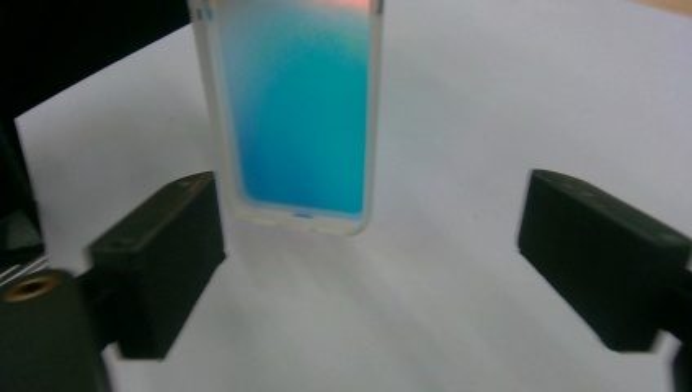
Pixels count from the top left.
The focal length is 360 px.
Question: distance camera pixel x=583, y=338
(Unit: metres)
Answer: 0.169 m.

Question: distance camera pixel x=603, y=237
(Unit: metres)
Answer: 0.068 m.

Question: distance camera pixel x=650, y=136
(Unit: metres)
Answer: 0.224 m.

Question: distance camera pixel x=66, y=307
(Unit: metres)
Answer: 0.061 m.

